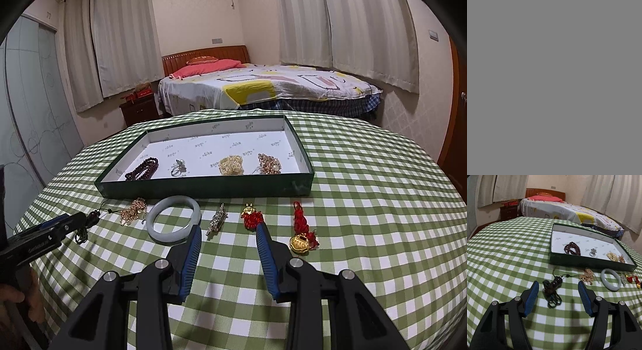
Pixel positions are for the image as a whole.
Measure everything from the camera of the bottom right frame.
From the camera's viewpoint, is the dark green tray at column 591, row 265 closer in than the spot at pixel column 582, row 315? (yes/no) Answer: No
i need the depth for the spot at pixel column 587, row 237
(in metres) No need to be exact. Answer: 0.35 metres from the camera.
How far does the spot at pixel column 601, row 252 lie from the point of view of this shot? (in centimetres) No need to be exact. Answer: The depth is 27 centimetres.
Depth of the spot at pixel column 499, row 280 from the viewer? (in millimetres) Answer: Depth: 140 millimetres.
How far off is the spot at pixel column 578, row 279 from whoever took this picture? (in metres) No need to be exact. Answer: 0.17 metres from the camera.
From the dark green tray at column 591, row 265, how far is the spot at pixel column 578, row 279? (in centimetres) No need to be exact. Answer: That's roughly 5 centimetres.
